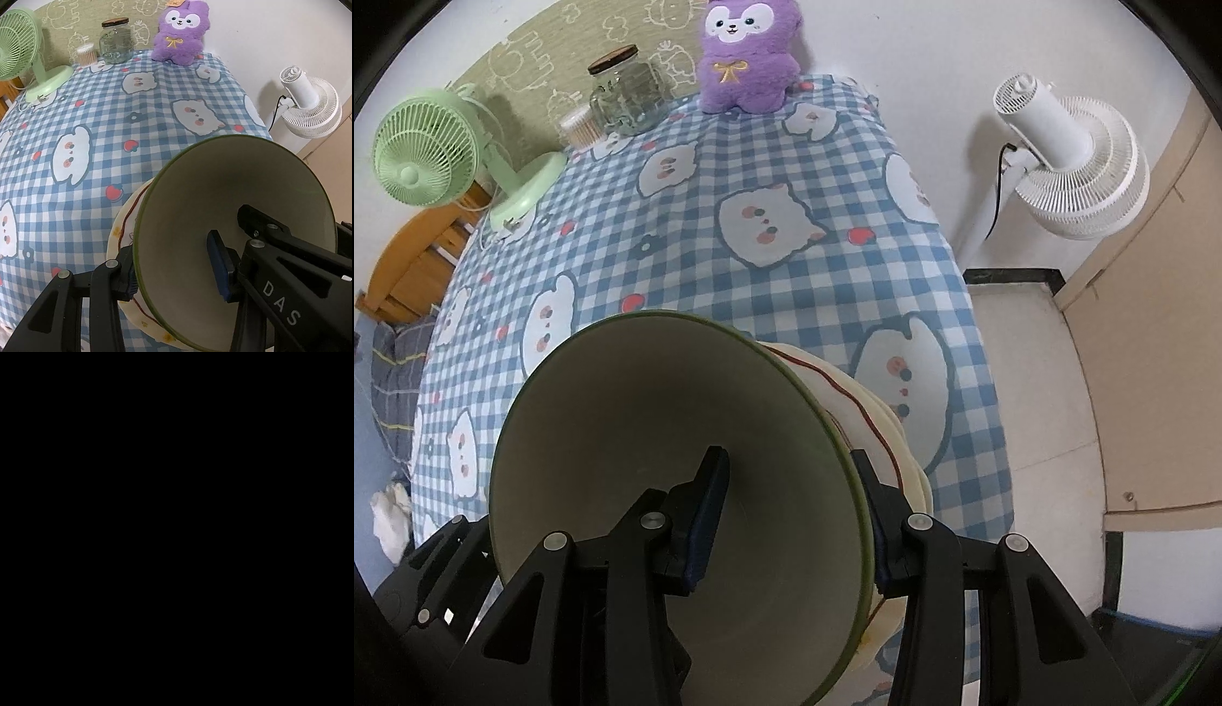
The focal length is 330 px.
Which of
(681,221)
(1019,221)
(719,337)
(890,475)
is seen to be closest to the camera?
(719,337)

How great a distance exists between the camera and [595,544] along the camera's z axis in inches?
2.68

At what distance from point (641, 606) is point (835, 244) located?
10.11 inches

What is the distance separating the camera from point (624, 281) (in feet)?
0.87

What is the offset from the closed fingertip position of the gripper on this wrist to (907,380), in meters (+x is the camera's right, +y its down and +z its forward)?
(0.078, -0.032, 0.078)

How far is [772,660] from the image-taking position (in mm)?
75

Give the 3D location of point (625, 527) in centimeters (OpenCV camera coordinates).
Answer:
(-4.1, 3.9, 7.2)

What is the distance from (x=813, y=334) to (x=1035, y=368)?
42.28 inches

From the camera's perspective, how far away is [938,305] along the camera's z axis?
222 millimetres

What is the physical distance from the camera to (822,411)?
0.245 feet

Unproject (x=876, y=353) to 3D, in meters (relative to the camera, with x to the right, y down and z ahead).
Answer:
(0.060, -0.014, 0.216)

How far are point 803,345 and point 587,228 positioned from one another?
0.28 metres

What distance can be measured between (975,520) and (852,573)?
159 millimetres

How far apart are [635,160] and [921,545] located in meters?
0.47

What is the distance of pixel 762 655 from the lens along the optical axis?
80 millimetres

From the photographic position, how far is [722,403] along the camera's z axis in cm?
11.1

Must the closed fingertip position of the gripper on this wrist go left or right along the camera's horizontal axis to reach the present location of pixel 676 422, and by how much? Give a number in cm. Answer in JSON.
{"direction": "left", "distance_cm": 4.3}

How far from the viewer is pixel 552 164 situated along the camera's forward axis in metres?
0.36

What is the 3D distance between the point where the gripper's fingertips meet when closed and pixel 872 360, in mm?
111

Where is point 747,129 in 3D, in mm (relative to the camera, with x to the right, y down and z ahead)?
(-46, -293, 324)

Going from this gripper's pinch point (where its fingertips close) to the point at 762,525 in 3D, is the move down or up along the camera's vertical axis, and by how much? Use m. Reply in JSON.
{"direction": "down", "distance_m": 0.021}

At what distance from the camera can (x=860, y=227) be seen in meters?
0.25

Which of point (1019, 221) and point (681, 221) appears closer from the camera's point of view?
point (681, 221)

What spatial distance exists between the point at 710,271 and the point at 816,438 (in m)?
0.21

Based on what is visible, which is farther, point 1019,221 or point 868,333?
point 1019,221

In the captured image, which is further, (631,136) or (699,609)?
(631,136)

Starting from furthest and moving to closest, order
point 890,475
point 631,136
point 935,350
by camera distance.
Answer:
point 631,136 → point 935,350 → point 890,475
